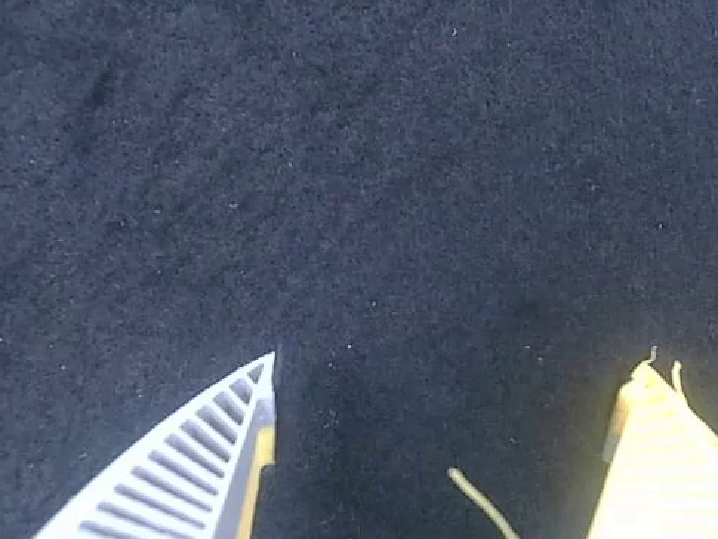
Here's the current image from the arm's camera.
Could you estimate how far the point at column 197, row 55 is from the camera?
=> 17.1 centimeters
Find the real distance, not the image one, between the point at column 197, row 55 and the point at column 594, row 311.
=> 12.6 centimeters
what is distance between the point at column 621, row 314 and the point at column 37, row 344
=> 15.0 centimeters
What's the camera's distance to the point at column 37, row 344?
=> 14.9 centimeters
